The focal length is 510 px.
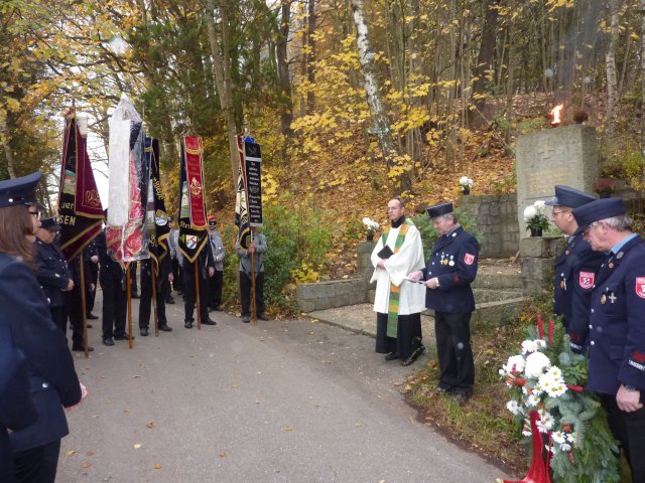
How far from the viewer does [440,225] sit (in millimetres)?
5234

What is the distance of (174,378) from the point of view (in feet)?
20.5

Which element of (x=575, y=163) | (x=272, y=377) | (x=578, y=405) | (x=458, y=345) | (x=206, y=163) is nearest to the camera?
(x=578, y=405)

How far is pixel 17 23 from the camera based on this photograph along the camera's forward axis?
11.5 m

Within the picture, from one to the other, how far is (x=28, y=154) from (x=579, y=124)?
64.0 feet

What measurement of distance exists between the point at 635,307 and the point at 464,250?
2.32 metres

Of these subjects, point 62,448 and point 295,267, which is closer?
point 62,448

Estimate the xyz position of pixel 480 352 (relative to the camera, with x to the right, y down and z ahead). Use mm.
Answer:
(1794, 1267, 5762)

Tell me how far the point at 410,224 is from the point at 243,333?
3.61 m

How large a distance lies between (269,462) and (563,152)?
7923 millimetres

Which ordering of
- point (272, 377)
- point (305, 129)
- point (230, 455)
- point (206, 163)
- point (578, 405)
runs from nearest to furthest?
point (578, 405), point (230, 455), point (272, 377), point (305, 129), point (206, 163)

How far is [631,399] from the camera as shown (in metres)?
2.81

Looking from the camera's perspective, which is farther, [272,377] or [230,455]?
[272,377]

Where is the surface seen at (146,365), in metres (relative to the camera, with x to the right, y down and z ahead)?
(-2.38, 1.68, 6.85)

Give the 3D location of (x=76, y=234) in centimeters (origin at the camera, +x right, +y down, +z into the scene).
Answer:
(-356, -9, 732)

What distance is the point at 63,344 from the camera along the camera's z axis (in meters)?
2.38

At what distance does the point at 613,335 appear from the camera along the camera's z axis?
118 inches

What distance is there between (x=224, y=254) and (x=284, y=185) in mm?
6647

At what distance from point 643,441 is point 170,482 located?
3198mm

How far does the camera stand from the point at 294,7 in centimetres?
1836

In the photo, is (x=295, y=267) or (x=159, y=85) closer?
(x=295, y=267)

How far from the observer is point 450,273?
5.12 m

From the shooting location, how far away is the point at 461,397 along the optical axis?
4.98 meters
